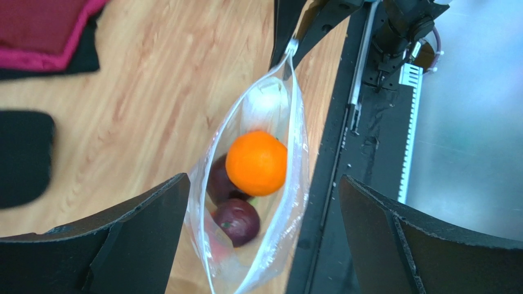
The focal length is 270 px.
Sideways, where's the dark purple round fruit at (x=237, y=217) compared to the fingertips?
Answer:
Best guess: 32 millimeters to the left.
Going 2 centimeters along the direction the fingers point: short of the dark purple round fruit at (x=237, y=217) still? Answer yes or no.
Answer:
Yes.
